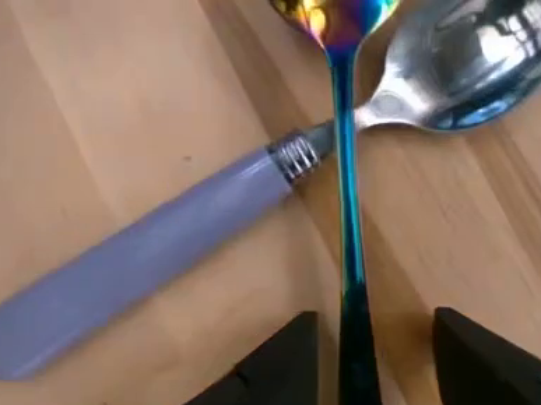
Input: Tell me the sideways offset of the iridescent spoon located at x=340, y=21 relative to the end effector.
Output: Left by 0.009 meters
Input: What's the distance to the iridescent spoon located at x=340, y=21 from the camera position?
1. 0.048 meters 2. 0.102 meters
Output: 2
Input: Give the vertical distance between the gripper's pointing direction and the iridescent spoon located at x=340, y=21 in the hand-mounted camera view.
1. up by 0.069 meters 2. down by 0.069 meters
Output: 1
